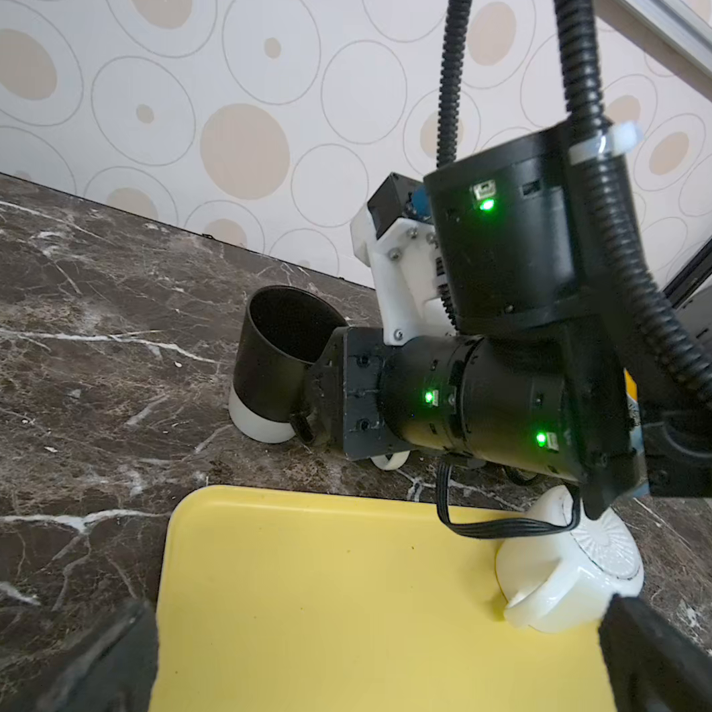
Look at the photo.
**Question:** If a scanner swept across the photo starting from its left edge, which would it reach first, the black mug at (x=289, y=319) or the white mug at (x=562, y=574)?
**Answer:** the black mug

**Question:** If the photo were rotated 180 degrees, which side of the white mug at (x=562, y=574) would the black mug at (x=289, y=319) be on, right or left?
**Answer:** right

